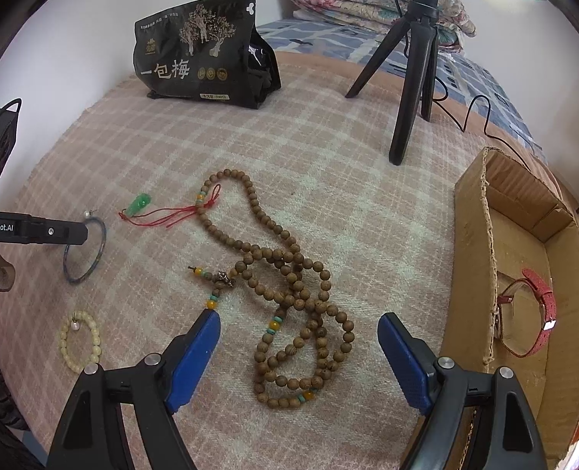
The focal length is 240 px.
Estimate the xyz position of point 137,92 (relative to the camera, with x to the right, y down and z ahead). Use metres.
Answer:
(-0.286, -0.271, 0.315)

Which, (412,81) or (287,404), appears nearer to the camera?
(287,404)

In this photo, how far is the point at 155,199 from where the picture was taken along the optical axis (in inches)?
7.37

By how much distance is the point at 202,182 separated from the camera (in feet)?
0.636

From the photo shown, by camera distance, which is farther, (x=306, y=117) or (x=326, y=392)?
(x=306, y=117)

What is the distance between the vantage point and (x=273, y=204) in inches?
7.13

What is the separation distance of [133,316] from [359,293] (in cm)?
16.0

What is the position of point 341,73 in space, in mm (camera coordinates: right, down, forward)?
(81, -265, 314)

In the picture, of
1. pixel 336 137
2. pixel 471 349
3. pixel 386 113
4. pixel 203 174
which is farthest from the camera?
pixel 386 113

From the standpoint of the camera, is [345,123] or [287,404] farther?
[345,123]

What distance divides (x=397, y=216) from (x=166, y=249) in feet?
0.597

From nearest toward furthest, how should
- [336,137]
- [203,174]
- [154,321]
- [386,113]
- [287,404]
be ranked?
[287,404] < [154,321] < [203,174] < [336,137] < [386,113]

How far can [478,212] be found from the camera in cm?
11.8

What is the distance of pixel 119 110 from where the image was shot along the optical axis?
0.287 metres

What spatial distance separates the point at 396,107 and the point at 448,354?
0.299 meters

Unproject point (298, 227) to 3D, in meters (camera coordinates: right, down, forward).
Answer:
(0.006, -0.006, 0.171)

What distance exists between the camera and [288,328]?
0.136 metres

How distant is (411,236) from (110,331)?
24.4 cm

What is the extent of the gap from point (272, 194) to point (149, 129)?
8.05 inches

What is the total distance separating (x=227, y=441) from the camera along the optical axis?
9.9 cm

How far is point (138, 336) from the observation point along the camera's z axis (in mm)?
130

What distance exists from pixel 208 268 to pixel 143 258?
5.9 cm

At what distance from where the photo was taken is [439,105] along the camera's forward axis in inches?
10.52
